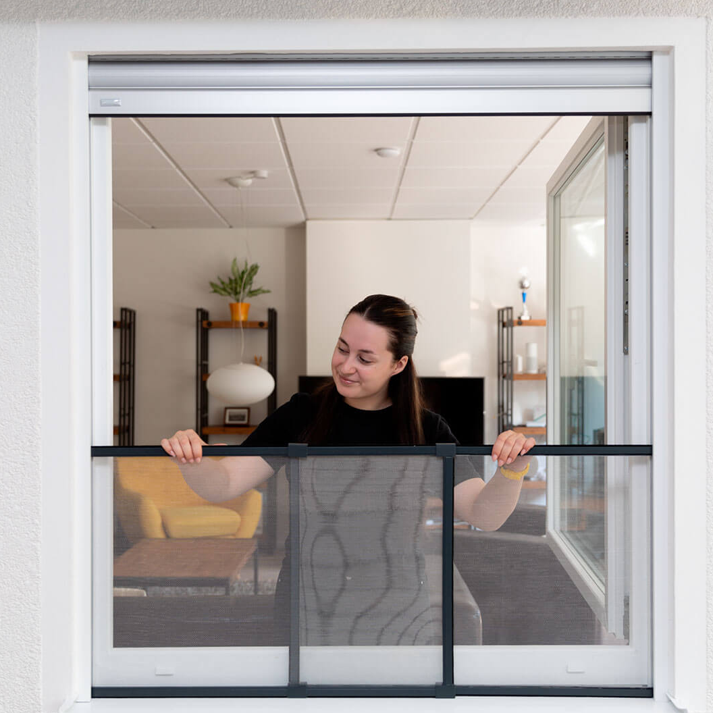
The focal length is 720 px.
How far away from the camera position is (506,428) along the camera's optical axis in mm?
5057

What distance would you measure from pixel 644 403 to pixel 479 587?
447 mm

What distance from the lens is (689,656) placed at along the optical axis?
4.14ft

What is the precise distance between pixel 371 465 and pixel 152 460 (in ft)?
1.28

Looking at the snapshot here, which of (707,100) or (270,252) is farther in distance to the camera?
(270,252)

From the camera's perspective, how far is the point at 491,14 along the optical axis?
4.11 ft

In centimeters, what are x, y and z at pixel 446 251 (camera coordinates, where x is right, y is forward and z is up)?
(63, 506, 73)

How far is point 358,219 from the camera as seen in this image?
5031mm

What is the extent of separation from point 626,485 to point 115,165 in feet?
10.2

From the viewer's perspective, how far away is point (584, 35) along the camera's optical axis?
1.25 m

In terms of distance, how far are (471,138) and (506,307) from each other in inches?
82.7

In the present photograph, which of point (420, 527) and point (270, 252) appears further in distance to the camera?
point (270, 252)

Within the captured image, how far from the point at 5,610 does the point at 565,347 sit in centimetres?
156

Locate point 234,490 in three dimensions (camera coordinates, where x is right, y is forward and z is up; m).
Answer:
(-0.22, 1.27, -0.24)

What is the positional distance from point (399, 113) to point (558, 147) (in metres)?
2.36

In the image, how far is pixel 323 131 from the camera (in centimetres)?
317

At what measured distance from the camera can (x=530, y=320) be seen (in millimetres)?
5016

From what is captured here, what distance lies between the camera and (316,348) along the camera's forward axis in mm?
5045

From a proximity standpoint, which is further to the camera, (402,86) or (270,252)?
(270,252)

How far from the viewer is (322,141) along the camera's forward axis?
3.32 meters

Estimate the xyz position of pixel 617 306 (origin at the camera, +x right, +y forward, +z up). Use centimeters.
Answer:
(51, 141, 10)
